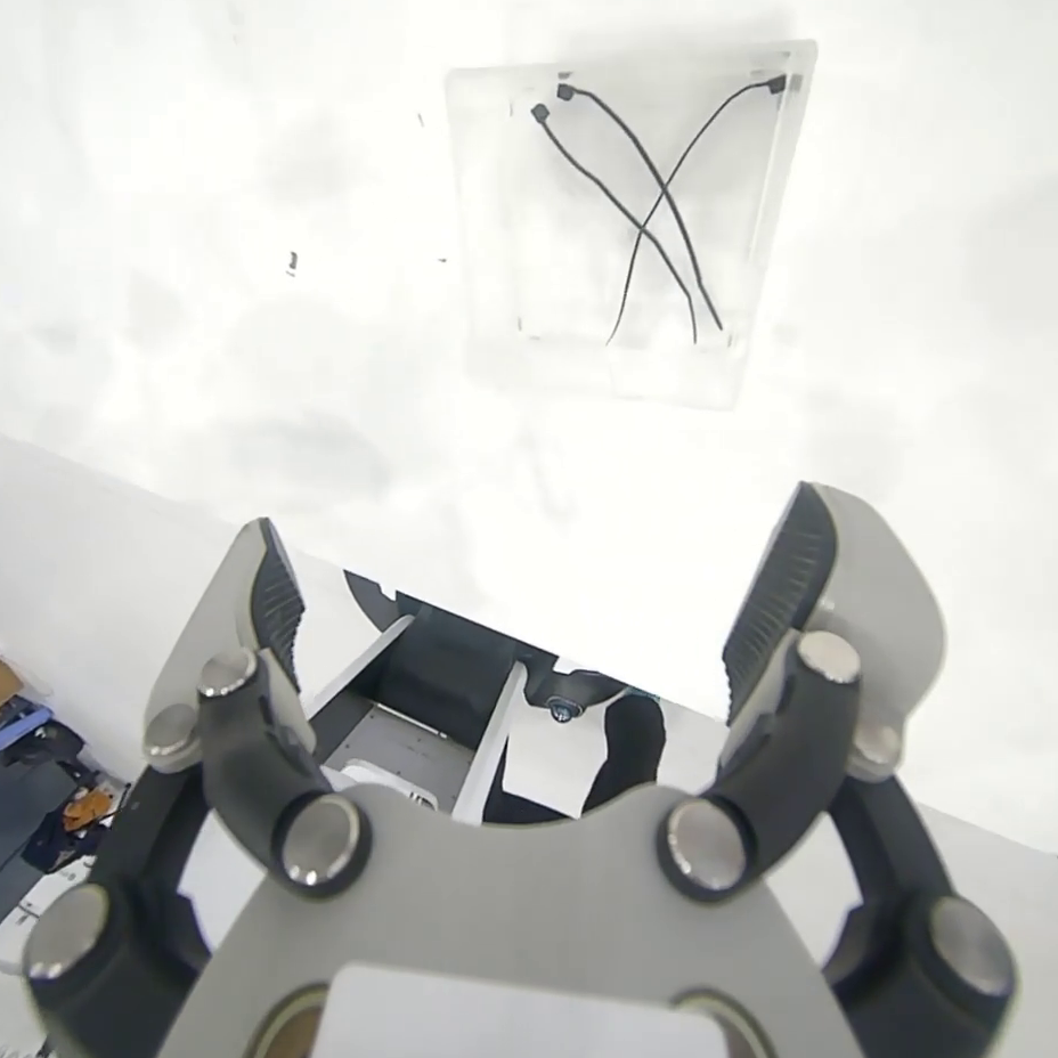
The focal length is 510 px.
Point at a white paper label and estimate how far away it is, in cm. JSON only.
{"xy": [404, 1046], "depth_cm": 4.5}
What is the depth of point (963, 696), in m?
0.248
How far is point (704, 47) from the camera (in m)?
0.145
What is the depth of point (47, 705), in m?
3.511
